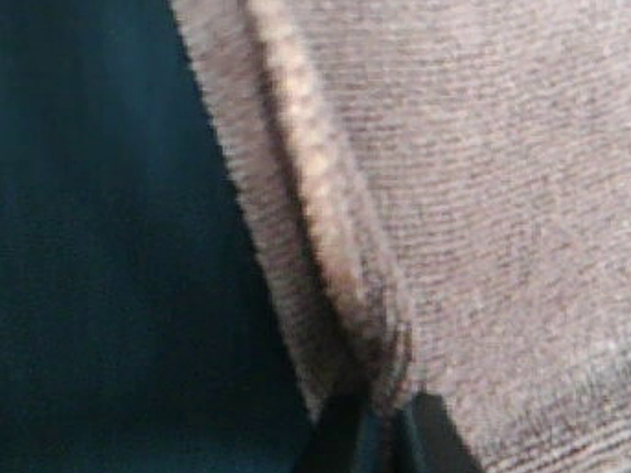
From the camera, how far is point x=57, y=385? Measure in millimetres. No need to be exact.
111

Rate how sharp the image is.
Rather blurry, with soft detail.

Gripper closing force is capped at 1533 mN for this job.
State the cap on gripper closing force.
1533 mN

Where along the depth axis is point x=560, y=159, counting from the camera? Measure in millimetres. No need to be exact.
137

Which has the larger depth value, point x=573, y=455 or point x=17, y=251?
point x=573, y=455

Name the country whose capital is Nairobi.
Nairobi is the capital of Kenya.

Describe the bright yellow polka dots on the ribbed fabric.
It has no polka dots; it's plain pinkish-brown.

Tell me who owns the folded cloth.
Can't tell from the photo.

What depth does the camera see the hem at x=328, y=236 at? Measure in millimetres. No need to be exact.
117

